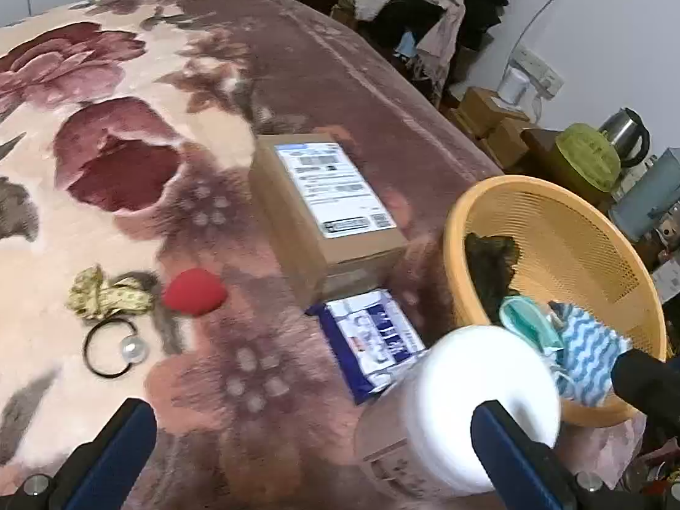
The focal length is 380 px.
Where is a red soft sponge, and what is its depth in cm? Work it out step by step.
Position in the image: (195, 291)
Edge pixels: (181, 313), (211, 273)
Size in the image = sqrt((211 - 181)^2 + (313 - 273)^2) = 50 px
Actual size: about 4.2 cm
Distance from the camera = focal length * actual size / size in the image = 380 * 4.2 / 50 = 31.9 cm
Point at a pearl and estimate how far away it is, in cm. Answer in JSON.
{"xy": [111, 353], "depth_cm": 29.1}
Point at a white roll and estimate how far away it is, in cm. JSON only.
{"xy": [454, 388], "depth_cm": 18.8}
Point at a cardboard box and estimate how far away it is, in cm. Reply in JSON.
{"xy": [328, 205], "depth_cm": 33.1}
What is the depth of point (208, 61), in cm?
51.4
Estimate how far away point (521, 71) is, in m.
1.234
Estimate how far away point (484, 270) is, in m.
0.352
